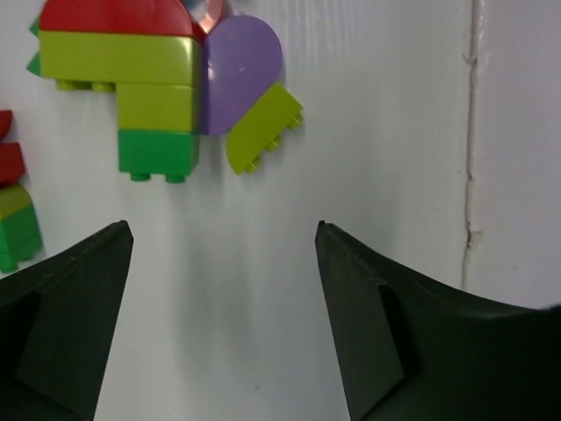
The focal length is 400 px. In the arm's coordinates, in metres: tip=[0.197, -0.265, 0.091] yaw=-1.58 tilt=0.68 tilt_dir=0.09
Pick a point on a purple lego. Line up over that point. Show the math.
Purple lego: at (243, 54)
Where the gripper would land: (240, 186)
Offset right in the picture ≈ 0.004 m
Offset up in the picture ≈ 0.071 m
Picture right, in the arm's axes = (cos(yaw), sin(yaw)) = (cos(-1.58), sin(-1.58)) = (-0.009, -1.000)
Picture up, in the arm's axes = (-sin(yaw), cos(yaw)) = (1.000, -0.009)
Move = offset right × picture right + offset up × picture up = 0.004 × (-0.009, -1.000) + 0.071 × (1.000, -0.009) = (0.071, -0.005) m
Target = tip + move = (0.197, -0.265) + (0.071, -0.005) = (0.268, -0.270) m
Distance to move = √(0.071² + (-0.005)²) = 0.071 m
Lined up before moving (within 0.02 m)? 0.071 ≥ 0.02, so no
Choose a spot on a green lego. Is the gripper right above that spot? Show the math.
Green lego: at (167, 153)
Where the gripper would land: (240, 186)
Offset right in the picture ≈ -0.026 m
Offset up in the picture ≈ 0.027 m
Picture right, in the arm's axes = (cos(yaw), sin(yaw)) = (cos(-1.58), sin(-1.58)) = (-0.009, -1.000)
Picture up, in the arm's axes = (-sin(yaw), cos(yaw)) = (1.000, -0.009)
Move = offset right × picture right + offset up × picture up = -0.026 × (-0.009, -1.000) + 0.027 × (1.000, -0.009) = (0.027, 0.026) m
Target = tip + move = (0.197, -0.265) + (0.027, 0.026) = (0.224, -0.239) m
Distance to move = √(0.027² + 0.026²) = 0.037 m
Lined up (within 0.02 m)? 0.037 ≥ 0.02, so no
